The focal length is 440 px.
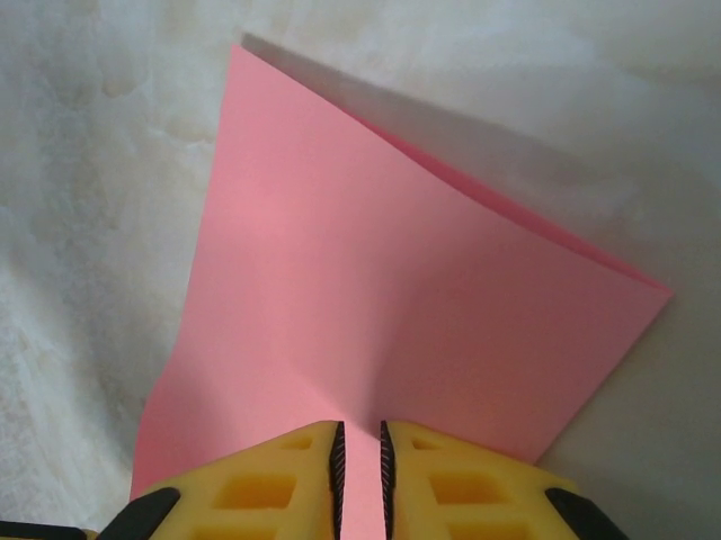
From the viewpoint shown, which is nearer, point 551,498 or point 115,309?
point 551,498

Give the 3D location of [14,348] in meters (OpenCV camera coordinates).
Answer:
(-0.204, 0.043, 0.258)

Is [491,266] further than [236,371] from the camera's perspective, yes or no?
No

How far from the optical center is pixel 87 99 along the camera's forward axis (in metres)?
0.149

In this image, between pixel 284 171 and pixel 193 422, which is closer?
pixel 284 171

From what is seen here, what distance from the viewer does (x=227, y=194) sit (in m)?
0.115

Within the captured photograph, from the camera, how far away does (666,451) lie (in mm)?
67

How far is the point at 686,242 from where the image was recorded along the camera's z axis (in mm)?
60

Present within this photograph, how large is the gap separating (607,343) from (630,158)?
28 millimetres

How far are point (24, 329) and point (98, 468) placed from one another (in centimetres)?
9.0

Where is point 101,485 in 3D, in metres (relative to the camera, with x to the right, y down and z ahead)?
(-0.127, 0.104, 0.216)

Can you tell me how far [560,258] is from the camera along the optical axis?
7.0 centimetres

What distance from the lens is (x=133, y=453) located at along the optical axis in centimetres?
18.5

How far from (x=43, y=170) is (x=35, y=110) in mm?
23

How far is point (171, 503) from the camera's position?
0.061 m

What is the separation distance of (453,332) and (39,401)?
266 mm

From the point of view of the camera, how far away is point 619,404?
0.227 ft
